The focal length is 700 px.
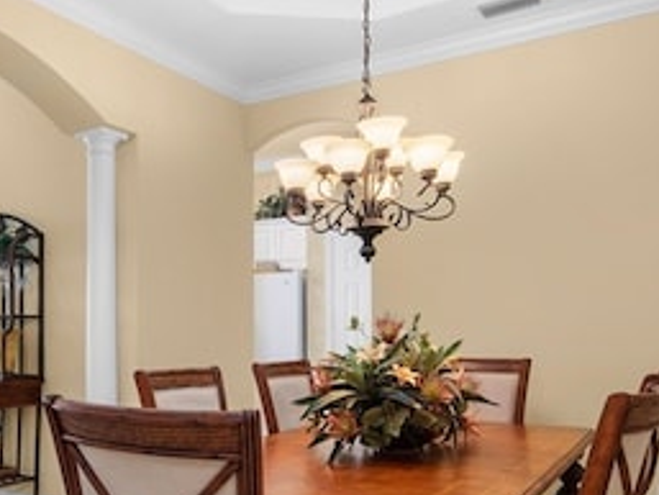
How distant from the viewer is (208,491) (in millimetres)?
1209

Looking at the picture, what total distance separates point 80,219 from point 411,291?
206 cm

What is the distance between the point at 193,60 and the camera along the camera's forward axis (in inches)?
176

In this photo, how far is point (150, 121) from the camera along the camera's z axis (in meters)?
4.11

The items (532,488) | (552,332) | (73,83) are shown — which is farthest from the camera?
(552,332)

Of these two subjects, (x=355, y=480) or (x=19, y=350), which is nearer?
(x=355, y=480)

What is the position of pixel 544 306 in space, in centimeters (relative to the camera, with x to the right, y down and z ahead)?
(111, 35, 419)

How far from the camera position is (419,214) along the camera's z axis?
424 centimetres

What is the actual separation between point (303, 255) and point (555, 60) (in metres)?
3.35

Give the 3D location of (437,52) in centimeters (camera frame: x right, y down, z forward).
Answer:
(56, -110, 454)

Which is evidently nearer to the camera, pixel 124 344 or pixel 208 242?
pixel 124 344

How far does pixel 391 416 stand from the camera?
2187 mm

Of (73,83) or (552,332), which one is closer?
(73,83)

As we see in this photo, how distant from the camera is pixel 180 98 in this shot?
175 inches

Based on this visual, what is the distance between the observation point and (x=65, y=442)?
51.5 inches

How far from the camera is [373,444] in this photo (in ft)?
7.24

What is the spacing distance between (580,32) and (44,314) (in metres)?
3.42

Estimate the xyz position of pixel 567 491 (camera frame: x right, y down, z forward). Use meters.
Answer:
(0.89, 0.96, 2.93)

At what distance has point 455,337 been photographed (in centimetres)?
432

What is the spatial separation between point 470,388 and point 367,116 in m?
1.16

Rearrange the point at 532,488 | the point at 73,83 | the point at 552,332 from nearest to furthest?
the point at 532,488
the point at 73,83
the point at 552,332

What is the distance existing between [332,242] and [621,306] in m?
3.37

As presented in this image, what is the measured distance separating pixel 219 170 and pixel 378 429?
9.66 feet
